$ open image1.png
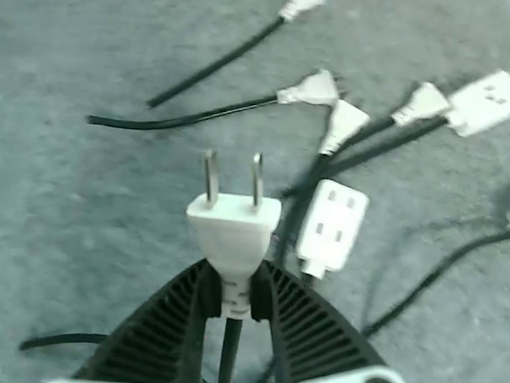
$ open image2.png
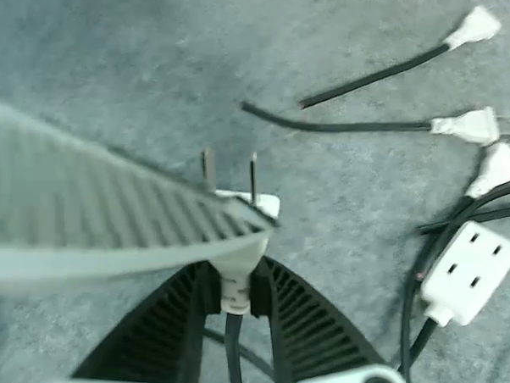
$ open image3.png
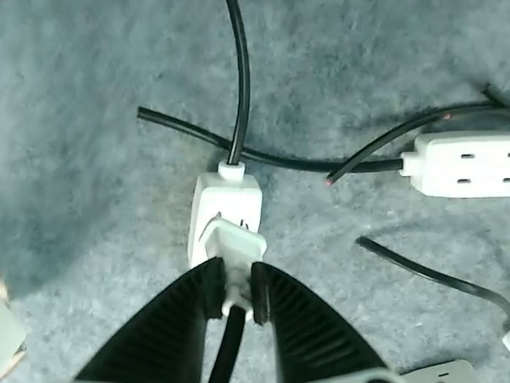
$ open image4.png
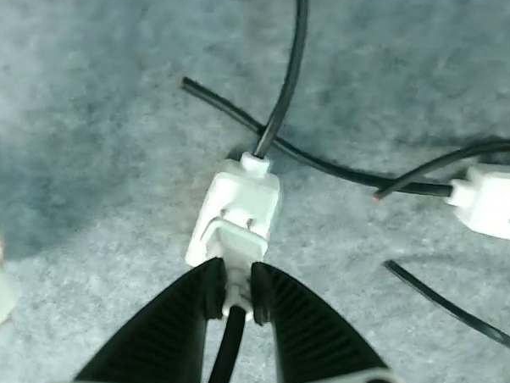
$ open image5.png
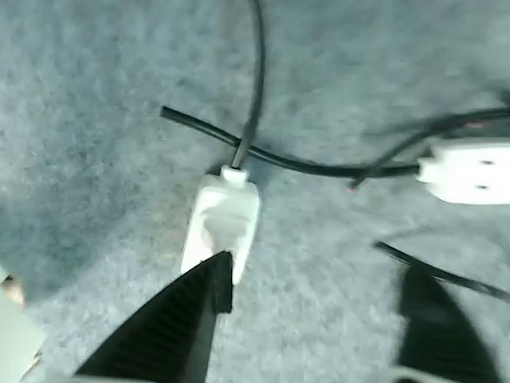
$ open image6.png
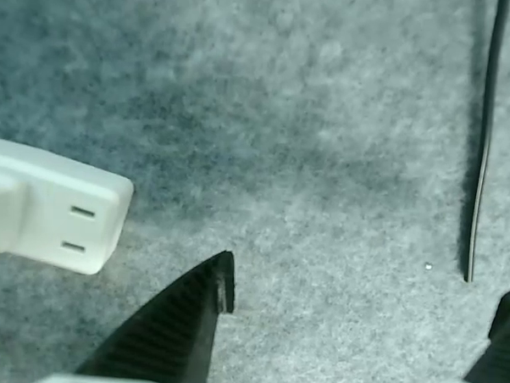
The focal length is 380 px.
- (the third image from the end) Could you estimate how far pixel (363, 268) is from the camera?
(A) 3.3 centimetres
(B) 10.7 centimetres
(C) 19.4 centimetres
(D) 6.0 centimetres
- C
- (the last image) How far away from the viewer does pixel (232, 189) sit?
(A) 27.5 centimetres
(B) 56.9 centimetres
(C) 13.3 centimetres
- C
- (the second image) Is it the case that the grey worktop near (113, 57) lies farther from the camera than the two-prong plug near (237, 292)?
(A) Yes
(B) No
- A
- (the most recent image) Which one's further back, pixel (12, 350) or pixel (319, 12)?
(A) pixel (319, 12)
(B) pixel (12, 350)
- B
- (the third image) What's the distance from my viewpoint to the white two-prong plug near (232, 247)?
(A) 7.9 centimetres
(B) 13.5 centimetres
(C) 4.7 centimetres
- B
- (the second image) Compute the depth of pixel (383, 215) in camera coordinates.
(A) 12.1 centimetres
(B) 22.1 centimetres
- B
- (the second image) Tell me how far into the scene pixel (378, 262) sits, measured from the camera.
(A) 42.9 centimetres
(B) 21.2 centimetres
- B
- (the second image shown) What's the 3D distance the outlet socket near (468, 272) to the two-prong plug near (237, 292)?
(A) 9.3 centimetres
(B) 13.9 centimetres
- B
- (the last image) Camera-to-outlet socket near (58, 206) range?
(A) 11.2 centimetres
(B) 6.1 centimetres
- A
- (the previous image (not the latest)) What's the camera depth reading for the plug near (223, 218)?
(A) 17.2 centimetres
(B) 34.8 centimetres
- A
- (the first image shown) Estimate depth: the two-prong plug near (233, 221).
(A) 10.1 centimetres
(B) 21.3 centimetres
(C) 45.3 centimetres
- A
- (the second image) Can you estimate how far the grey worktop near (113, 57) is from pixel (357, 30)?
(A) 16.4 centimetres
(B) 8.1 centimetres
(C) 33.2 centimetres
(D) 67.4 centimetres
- A
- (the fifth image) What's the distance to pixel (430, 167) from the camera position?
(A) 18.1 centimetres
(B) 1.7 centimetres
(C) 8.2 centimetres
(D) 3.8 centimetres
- A
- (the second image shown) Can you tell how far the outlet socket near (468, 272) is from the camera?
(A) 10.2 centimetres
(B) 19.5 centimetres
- B
